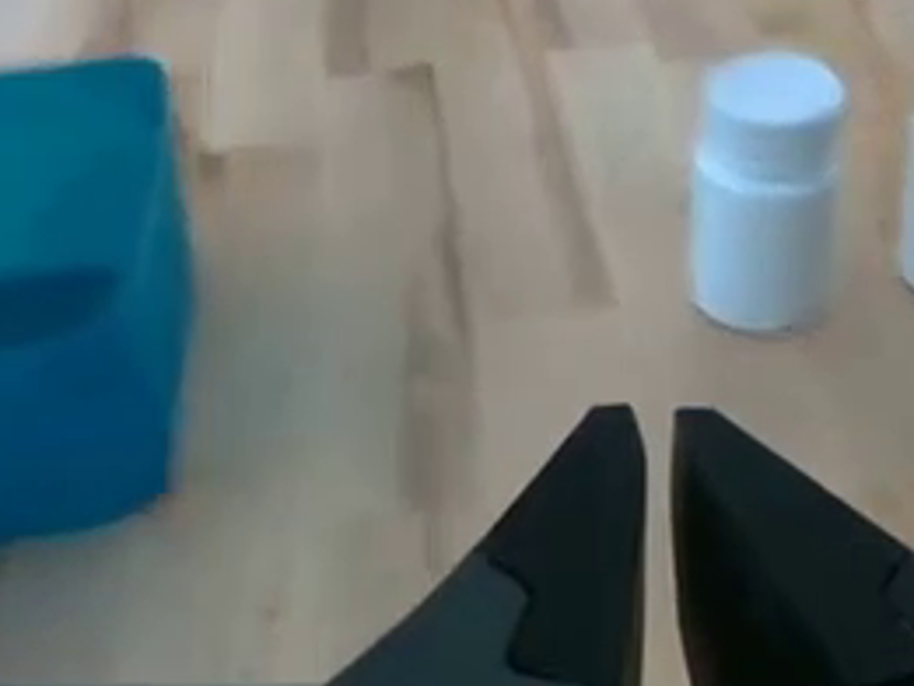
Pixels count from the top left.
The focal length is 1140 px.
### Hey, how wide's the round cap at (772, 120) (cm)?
About 3.7 cm.

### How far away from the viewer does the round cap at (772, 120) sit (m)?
About 0.302 m.

